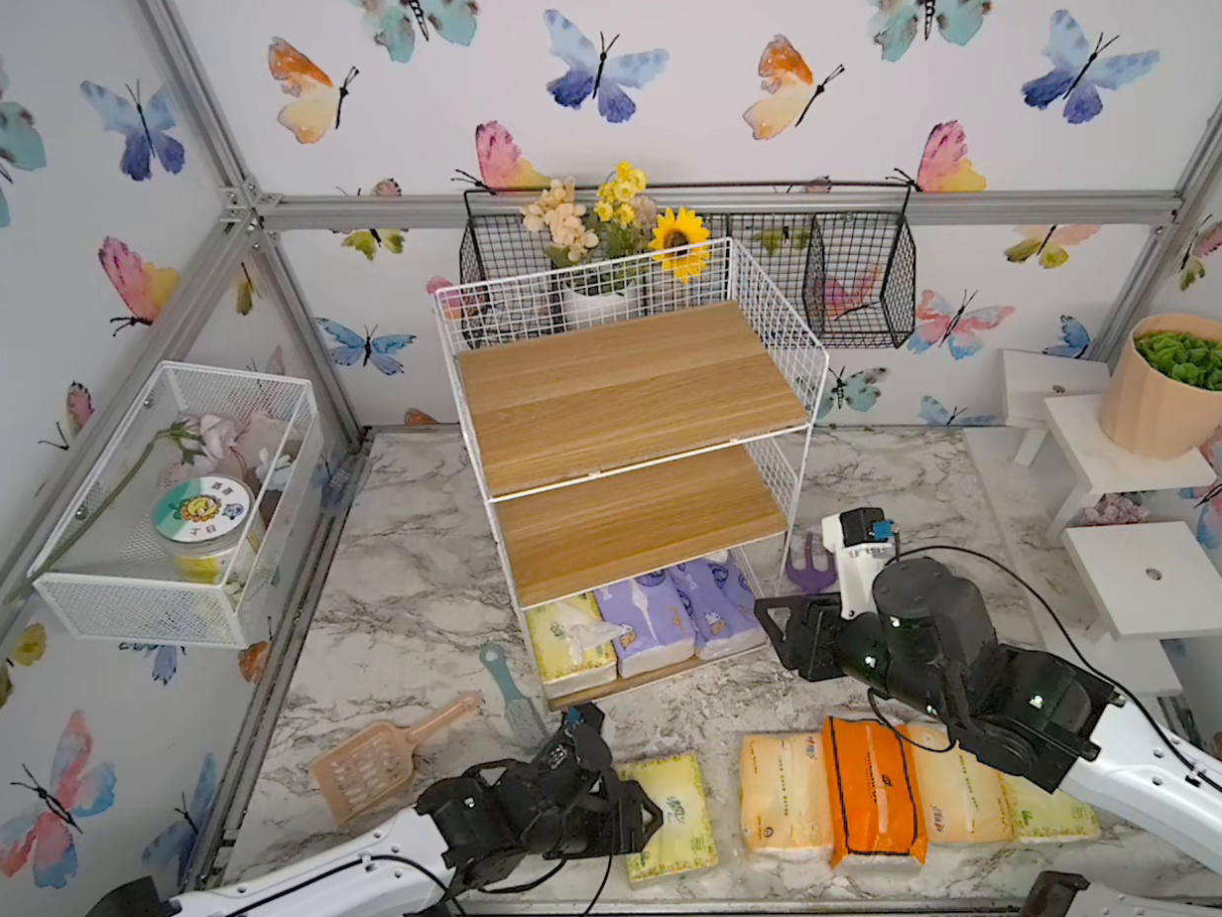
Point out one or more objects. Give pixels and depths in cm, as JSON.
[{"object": "yellow tissue pack bottom shelf", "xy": [572, 637], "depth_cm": 90.9}, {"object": "pink plastic scoop", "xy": [376, 765], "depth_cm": 88.8}, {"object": "artificial pink rose stem", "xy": [256, 446], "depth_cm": 80.0}, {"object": "pink pot with green plant", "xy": [1174, 384], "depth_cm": 79.0}, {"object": "white wire three-tier shelf", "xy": [645, 417], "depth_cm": 66.9}, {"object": "round green-lidded jar", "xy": [201, 519], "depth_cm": 65.9}]
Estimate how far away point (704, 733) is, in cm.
91.1
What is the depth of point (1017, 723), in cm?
49.2
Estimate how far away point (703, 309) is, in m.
0.778
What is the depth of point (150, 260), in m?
0.809
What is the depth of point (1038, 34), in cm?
82.3
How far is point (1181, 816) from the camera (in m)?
0.454
